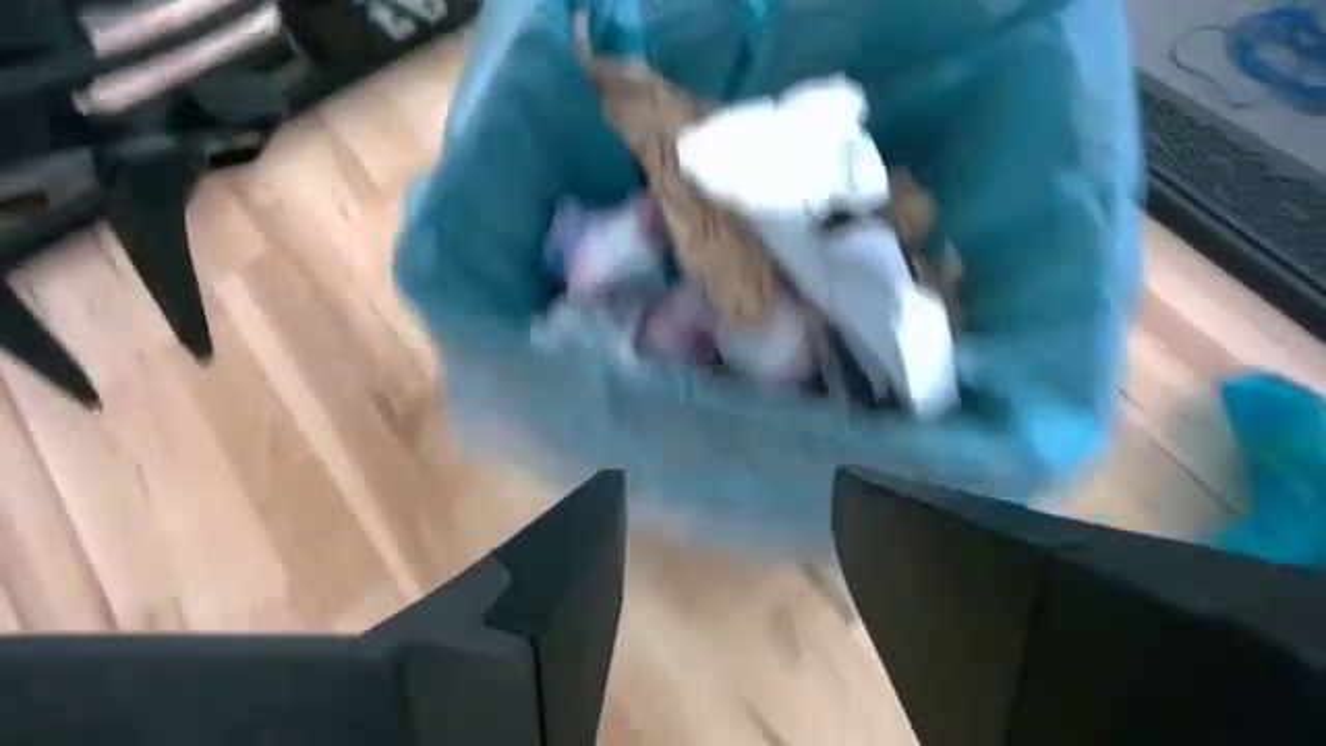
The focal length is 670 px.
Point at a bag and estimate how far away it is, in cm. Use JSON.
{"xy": [997, 75], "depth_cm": 23.6}
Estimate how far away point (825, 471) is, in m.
0.184
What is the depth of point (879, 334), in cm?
22.3
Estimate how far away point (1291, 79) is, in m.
1.649
